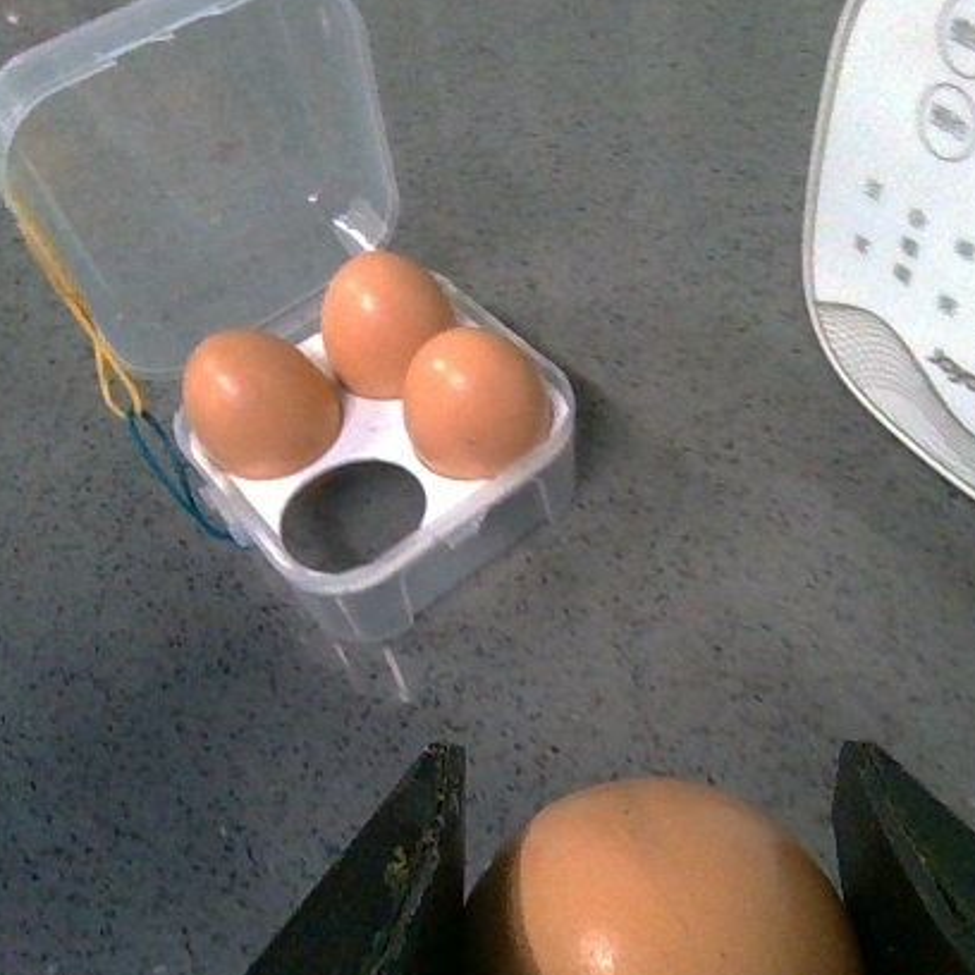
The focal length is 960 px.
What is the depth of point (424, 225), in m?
0.394
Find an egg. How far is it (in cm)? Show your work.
Location: (658, 959)
Endpoints: (462, 951), (856, 951)
Size in the image = 856 − 462 = 394 px
Actual size ≈ 3.5 cm
Distance = focal length × actual size / size in the image = 960 × 3.5 / 394 = 8.5 cm
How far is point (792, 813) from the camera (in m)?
0.238
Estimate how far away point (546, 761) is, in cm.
25.4
